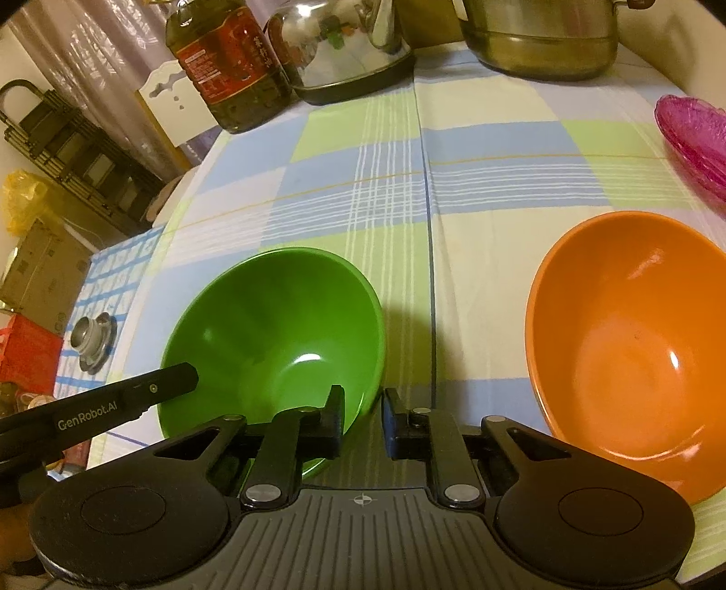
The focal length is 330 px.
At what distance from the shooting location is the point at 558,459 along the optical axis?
6.2 centimetres

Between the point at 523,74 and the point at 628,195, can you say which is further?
the point at 523,74

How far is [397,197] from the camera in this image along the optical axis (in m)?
0.311

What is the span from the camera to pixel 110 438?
0.288 meters

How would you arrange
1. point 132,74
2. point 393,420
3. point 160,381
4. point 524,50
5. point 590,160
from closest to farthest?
1. point 393,420
2. point 160,381
3. point 590,160
4. point 524,50
5. point 132,74

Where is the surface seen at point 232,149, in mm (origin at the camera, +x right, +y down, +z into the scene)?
(-212, -286, 512)

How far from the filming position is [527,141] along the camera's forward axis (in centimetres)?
28.8

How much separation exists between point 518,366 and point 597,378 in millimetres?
54

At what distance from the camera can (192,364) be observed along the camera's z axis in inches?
7.31

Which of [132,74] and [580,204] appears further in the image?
[132,74]

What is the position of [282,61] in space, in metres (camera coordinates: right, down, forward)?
(-0.118, -0.420, 0.435)

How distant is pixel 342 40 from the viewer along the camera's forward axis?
0.380 metres

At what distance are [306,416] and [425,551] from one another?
5.6cm

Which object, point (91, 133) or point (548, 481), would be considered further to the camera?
point (91, 133)

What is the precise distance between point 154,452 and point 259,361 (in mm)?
144

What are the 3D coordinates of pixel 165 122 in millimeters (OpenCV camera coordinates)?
(-864, -880, 1184)

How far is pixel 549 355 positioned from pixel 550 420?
4.2 centimetres

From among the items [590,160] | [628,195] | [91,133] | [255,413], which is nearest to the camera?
[255,413]

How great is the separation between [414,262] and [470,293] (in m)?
0.055

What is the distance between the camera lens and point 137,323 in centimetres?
36.6

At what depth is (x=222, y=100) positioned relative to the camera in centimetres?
47.3

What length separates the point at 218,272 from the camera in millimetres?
349

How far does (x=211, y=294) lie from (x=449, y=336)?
0.156 m
